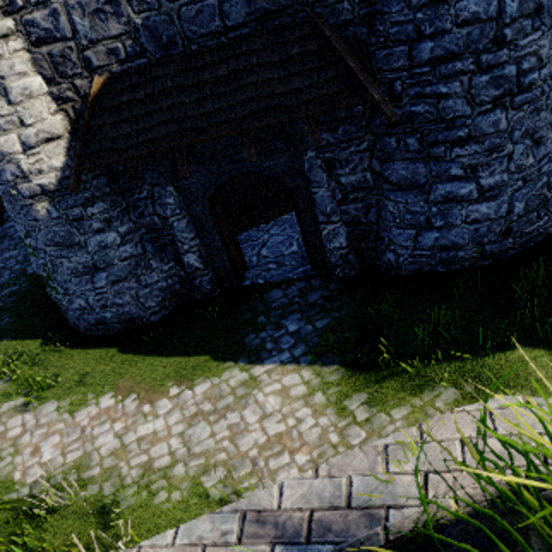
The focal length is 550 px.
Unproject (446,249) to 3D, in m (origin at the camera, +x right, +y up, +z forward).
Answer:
(3.27, 0.46, 10.77)

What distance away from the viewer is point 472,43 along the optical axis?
890cm

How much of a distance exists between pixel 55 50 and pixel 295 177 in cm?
509

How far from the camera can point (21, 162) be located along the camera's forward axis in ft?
36.5

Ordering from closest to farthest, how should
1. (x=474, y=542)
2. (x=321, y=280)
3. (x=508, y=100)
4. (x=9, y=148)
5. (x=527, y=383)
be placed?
(x=474, y=542)
(x=527, y=383)
(x=508, y=100)
(x=9, y=148)
(x=321, y=280)

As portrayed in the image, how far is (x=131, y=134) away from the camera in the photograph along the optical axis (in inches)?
412

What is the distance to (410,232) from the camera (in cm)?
1105

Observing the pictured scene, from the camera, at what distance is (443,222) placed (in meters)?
10.6

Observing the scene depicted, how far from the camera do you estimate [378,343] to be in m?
10.1

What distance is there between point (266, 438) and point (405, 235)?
15.9 ft

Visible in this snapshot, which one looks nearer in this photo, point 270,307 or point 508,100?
point 508,100

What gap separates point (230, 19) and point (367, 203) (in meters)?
4.34

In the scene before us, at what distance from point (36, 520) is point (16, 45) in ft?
28.2

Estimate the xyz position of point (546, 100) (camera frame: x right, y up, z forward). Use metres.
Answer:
(4.59, 2.94, 9.85)

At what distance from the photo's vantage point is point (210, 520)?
2.80 meters

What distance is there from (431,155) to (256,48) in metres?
3.61

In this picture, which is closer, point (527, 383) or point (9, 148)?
point (527, 383)

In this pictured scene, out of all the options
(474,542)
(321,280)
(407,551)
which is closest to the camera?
(474,542)

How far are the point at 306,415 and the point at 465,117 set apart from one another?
18.8ft

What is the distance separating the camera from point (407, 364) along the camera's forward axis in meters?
9.47

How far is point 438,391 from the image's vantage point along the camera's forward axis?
9.00m

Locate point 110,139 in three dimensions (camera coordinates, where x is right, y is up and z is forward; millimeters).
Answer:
(-3150, 2537, 10558)

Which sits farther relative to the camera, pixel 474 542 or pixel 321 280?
pixel 321 280
